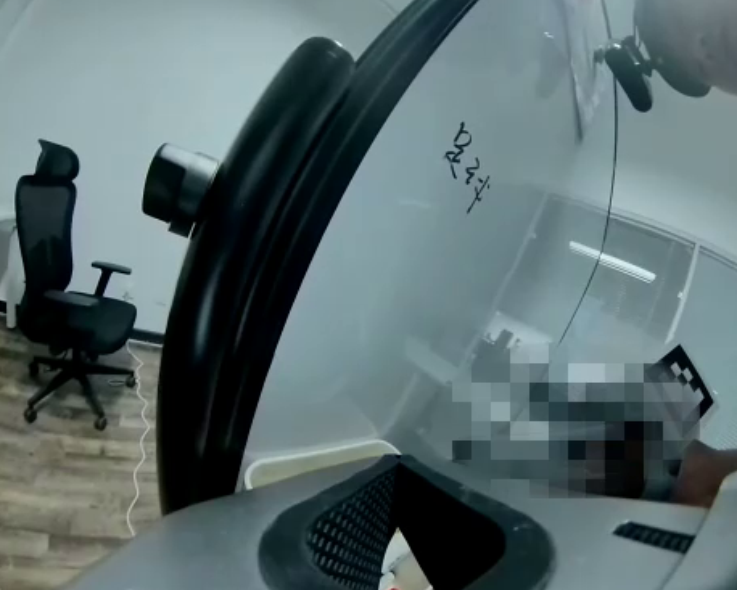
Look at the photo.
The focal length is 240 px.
[INFO] camera-to-spot at pixel (544, 256) distance: 10.8 inches
[INFO] small scribble visible: Y
